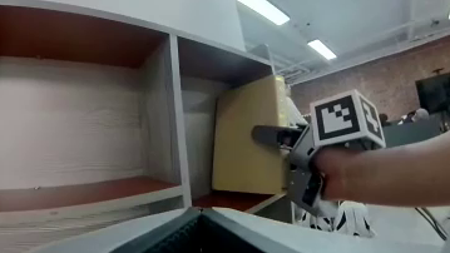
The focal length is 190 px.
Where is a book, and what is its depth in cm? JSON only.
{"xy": [248, 137], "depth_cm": 36.7}
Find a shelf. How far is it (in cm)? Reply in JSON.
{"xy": [36, 202], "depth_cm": 15.3}
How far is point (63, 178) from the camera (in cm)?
24.7
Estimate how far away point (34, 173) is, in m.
0.22
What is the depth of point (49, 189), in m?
0.21
